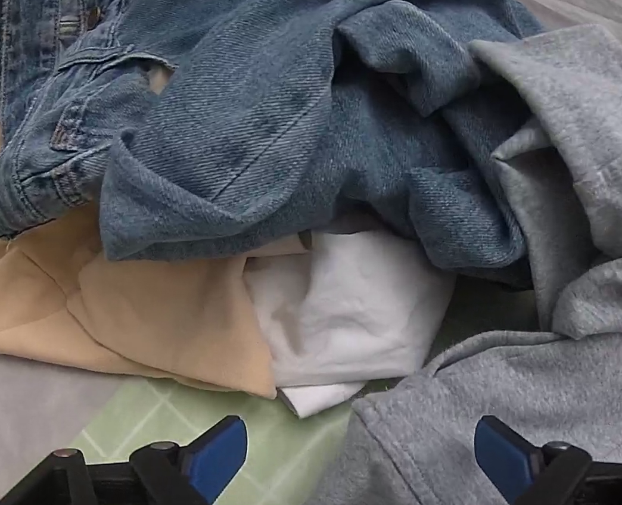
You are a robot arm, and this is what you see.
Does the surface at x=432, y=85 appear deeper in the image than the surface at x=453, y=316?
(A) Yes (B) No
B
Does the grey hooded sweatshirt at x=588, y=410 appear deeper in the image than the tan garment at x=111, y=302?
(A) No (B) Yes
A
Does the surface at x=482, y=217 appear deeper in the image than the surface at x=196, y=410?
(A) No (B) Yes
A
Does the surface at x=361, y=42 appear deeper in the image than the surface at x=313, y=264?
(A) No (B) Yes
A
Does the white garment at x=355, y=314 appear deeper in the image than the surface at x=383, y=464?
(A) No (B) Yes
B
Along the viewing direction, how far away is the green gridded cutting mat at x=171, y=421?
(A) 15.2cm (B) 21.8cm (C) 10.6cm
B
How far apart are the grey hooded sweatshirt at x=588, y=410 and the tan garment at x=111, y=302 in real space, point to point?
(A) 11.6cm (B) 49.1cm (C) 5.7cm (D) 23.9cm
D
